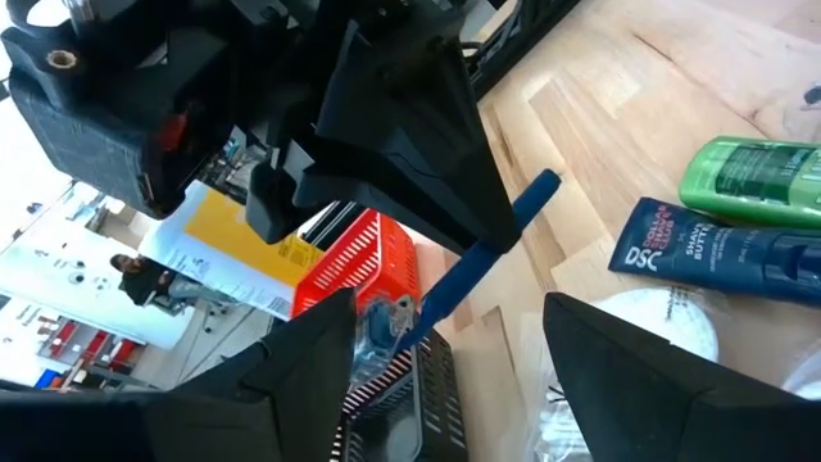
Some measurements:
Still short of the razor seen at [475, 271] after the jaws advance 4 cm straight ahead? Answer yes or no. no
Lateral offset, tool tip to the razor seen at [475, 271]? In centimetres, please. A rough figure will do. Tell me briefly. Looks like 1 cm to the right.
